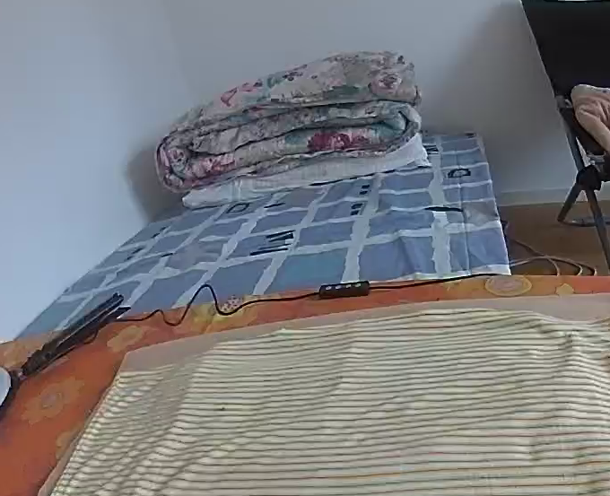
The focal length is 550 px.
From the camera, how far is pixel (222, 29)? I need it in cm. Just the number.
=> 190.4
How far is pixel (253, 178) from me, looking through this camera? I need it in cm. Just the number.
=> 151.3
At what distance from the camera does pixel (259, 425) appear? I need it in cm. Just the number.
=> 49.4
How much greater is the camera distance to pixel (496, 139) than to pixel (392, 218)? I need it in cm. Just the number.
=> 76.8
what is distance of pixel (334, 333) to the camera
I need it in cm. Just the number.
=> 60.8
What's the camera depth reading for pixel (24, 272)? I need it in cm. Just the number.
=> 114.6
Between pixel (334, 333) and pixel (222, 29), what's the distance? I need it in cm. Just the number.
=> 162.0
